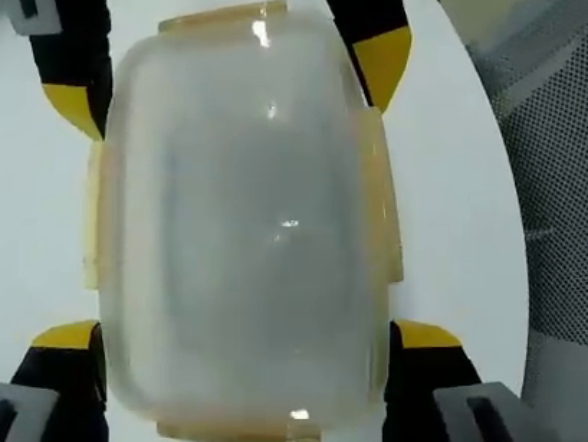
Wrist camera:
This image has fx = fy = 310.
**Using depth, how far is the spot at pixel (12, 134) from the spot at pixel (479, 287)? No need to be exact.**
16 inches.

**Which object has the greater depth, the spot at pixel (373, 51) or the spot at pixel (157, 3)?**
The spot at pixel (157, 3).

**i need the depth for the spot at pixel (10, 108)
No need to be exact.**
8 inches.

